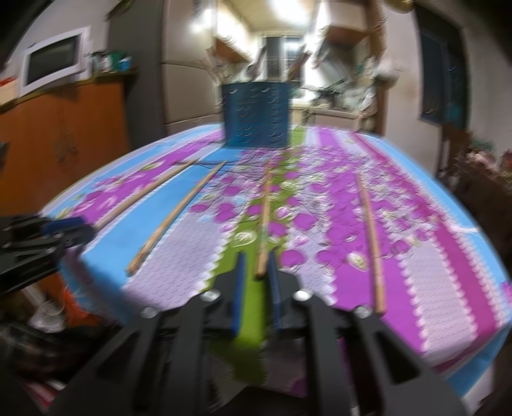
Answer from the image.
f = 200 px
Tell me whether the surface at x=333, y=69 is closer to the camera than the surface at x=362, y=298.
no
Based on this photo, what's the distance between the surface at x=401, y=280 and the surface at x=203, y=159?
~34.7 centimeters
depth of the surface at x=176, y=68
~80.3 centimeters
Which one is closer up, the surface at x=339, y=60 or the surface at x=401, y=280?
the surface at x=401, y=280
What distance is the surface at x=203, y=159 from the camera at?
~34.6 centimeters
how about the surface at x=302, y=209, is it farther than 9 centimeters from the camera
yes
